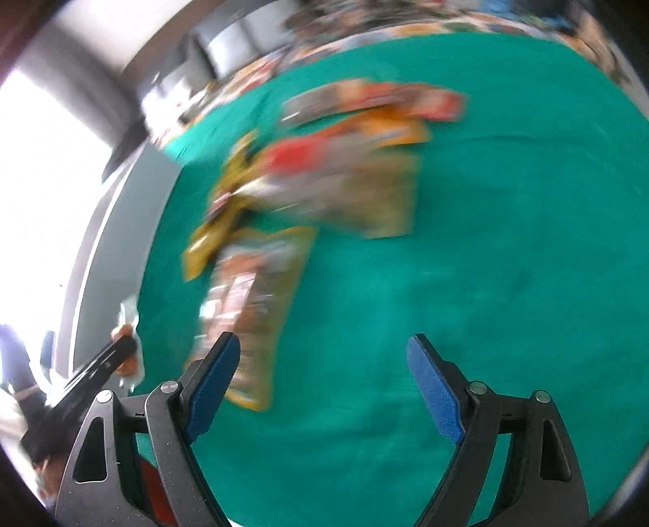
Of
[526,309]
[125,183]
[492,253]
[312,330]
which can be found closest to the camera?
[526,309]

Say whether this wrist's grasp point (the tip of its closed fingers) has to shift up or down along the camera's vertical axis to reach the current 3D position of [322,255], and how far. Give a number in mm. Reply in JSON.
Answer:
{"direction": "up", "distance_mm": 47}

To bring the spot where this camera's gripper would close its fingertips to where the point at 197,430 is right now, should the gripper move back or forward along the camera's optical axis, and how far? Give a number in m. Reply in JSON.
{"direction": "back", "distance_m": 0.069}

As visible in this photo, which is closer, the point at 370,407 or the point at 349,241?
the point at 370,407

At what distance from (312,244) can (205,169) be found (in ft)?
0.90

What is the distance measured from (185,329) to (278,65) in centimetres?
90.0

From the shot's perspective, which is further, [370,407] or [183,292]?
[183,292]

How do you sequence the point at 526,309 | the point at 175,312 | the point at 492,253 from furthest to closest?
the point at 175,312
the point at 492,253
the point at 526,309

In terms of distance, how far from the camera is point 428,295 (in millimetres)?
147

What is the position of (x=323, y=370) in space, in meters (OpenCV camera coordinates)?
(0.001, 0.068, 0.157)

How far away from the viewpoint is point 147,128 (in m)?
1.20

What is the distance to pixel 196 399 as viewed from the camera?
0.07m

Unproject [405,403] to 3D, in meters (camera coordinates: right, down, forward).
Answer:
(0.050, 0.080, 0.128)

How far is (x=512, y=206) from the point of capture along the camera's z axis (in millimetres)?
140

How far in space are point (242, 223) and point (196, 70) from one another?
1.34m

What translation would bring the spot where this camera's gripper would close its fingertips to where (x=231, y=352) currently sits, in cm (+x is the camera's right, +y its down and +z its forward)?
(-4.3, 0.2, -2.3)

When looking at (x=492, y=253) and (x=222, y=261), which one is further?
(x=222, y=261)

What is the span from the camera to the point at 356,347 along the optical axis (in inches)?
6.08

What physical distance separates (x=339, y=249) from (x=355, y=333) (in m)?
0.06

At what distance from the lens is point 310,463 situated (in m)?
0.13

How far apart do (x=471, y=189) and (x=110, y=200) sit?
72.1 cm

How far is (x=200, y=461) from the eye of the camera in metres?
0.16

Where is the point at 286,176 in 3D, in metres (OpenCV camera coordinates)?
(-0.025, -0.064, 0.166)

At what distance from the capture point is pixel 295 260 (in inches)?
7.83

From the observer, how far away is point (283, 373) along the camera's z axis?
16.8 cm

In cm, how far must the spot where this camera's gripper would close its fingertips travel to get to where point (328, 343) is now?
3.7

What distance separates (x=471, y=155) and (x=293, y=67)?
71.2 cm
